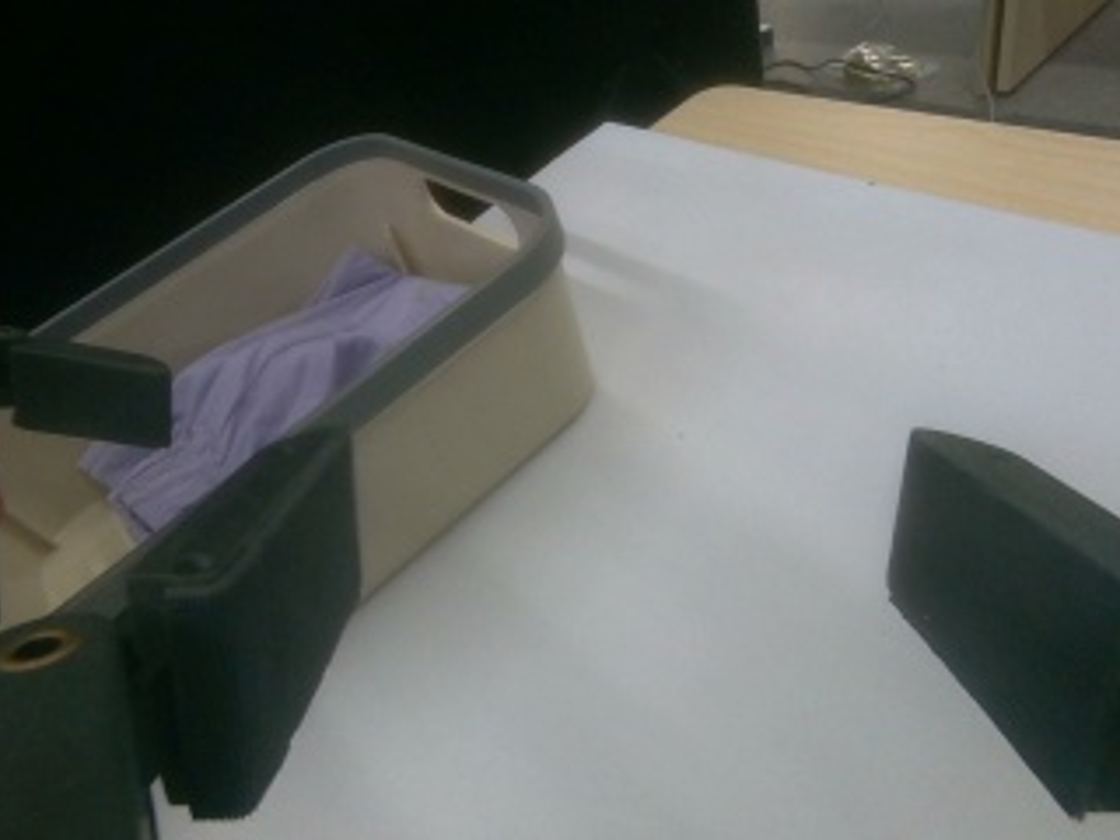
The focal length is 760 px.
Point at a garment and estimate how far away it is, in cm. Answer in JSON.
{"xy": [253, 386], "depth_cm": 36.5}
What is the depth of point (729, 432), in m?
0.30
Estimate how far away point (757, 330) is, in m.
0.33
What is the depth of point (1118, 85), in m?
1.49
